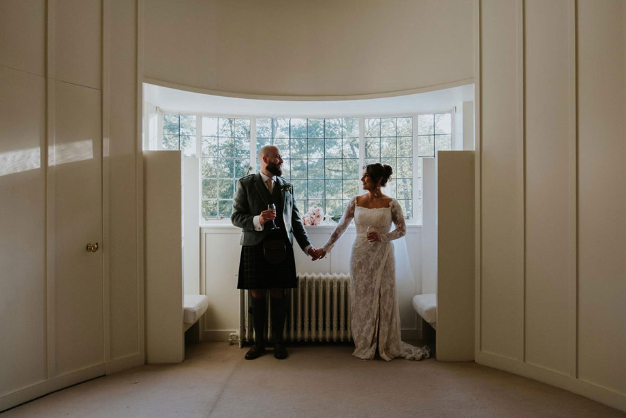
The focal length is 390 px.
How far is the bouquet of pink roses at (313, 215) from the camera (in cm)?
409.0
